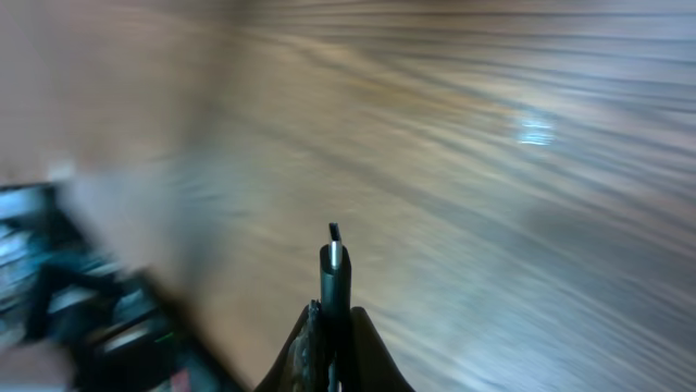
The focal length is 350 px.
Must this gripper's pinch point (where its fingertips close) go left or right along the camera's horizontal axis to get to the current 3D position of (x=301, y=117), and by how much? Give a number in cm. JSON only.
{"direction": "left", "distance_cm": 3.2}

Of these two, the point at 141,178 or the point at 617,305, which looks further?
the point at 141,178

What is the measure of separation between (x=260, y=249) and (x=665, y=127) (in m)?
0.29

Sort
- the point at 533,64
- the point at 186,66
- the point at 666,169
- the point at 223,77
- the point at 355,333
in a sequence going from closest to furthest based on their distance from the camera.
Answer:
the point at 355,333, the point at 666,169, the point at 533,64, the point at 223,77, the point at 186,66

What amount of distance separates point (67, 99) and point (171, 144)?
0.39 meters

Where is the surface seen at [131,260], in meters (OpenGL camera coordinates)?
(-0.344, -0.106, -0.564)

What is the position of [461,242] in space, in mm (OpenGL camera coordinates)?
(68, -28, -205)

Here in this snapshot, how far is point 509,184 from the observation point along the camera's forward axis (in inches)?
7.23

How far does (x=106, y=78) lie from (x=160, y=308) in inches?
13.13

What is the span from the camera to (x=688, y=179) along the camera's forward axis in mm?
140

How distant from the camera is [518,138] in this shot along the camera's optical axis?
0.580 ft

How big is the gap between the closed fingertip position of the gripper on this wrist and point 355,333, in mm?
21

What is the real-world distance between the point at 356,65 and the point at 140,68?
329 millimetres

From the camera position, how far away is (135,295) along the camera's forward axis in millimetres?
489

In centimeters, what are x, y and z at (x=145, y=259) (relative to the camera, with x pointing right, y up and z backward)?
(-29.9, -9.7, -52.5)

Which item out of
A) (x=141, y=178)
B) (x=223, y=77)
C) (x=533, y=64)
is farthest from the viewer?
(x=141, y=178)

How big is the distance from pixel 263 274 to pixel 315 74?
0.19 metres

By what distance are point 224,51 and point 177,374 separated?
0.38 meters

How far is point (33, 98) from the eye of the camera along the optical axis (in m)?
0.74

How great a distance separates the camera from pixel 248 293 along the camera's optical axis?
359 mm

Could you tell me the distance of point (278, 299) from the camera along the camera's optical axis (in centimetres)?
32.8

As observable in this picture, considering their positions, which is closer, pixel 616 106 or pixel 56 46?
pixel 616 106

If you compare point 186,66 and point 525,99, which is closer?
point 525,99

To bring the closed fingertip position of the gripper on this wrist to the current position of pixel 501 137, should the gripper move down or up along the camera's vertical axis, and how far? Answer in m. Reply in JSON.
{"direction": "up", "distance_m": 0.064}

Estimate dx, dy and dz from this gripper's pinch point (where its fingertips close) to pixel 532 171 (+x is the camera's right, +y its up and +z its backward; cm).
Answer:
(9.4, 4.6, -8.1)

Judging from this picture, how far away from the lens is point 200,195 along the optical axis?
38.7 centimetres

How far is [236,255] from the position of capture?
1.183 feet
